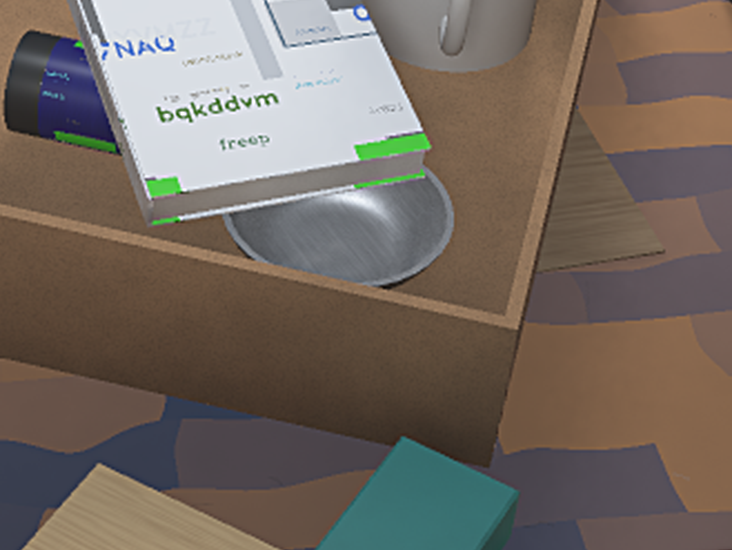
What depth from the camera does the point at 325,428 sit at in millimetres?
787

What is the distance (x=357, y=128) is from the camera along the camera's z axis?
83.3 cm

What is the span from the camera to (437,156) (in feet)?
3.00

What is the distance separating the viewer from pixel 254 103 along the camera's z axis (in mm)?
834

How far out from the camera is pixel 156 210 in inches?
31.77
